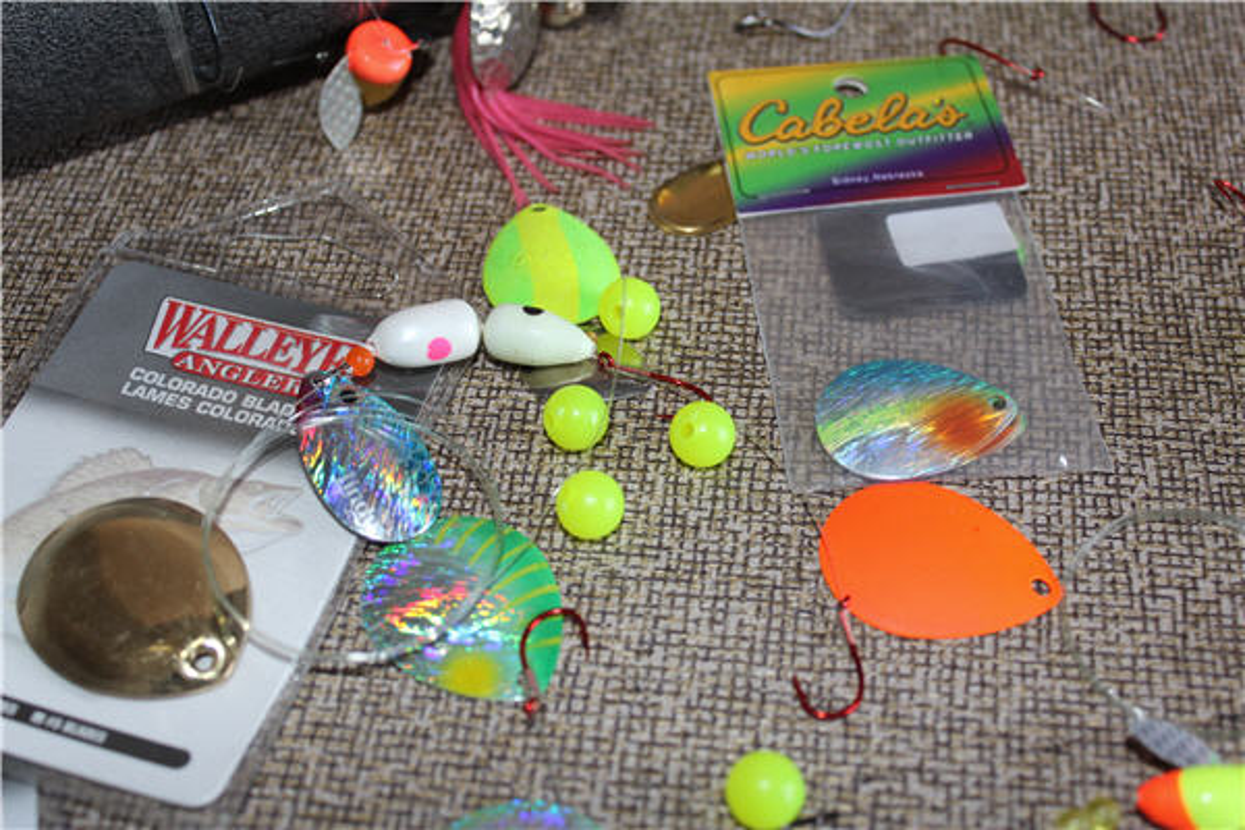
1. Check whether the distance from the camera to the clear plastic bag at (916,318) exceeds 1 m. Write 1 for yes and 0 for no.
0
